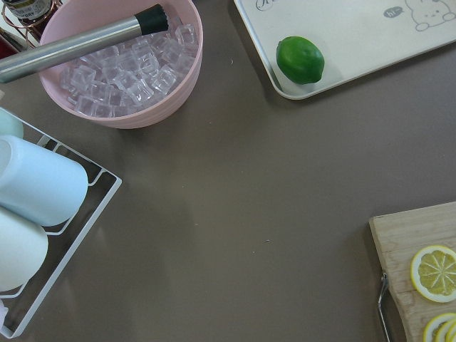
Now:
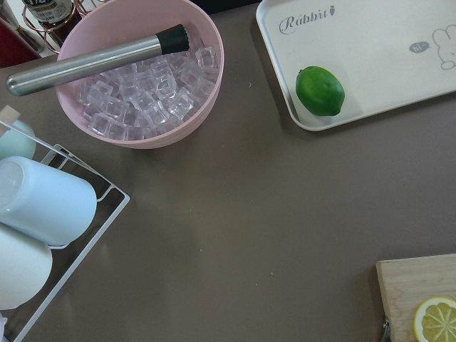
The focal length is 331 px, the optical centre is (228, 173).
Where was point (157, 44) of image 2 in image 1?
[136, 24]
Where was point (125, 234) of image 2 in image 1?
[120, 216]
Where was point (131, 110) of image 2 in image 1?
[116, 92]
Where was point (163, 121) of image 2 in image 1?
[148, 98]
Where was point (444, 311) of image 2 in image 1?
[439, 258]
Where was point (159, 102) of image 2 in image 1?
[142, 80]
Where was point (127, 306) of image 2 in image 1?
[128, 285]
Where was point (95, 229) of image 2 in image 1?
[90, 213]
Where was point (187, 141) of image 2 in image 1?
[174, 121]
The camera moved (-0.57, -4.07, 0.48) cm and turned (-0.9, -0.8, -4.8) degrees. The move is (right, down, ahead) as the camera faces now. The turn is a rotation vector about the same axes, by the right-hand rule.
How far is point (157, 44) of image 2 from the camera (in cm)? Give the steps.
Match in image 1: (136, 24)
Lens distortion: small
Corrected for the turn = (136, 24) rotated by (0.9, 0.8, 4.8) degrees = (153, 11)
Shift in y = 11 − 44 = -33 px
Pixels from centre = 11 − 173 = -162 px
Depth = (focal length × move down − pixels from centre × move ahead) / shift = (331 × (-4.07) − (-162) × 0.48) / (-33) = (-1347.17 − (-77.76)) / (-33) = -1269.41 / (-33) = 38.5 cm
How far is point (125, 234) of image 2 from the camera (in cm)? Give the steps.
Match in image 1: (120, 216)
Lens distortion: small
Corrected for the turn = (120, 216) rotated by (0.9, 0.8, 4.8) degrees = (122, 202)
Shift in y = 202 − 234 = -32 px
Pixels from centre = 202 − 173 = 29 px
Depth = (focal length × move down − pixels from centre × move ahead) / shift = (331 × (-4.07) − 29 × 0.48) / (-32) = (-1347.17 − 13.92) / (-32) = -1361.09 / (-32) = 42.5 cm
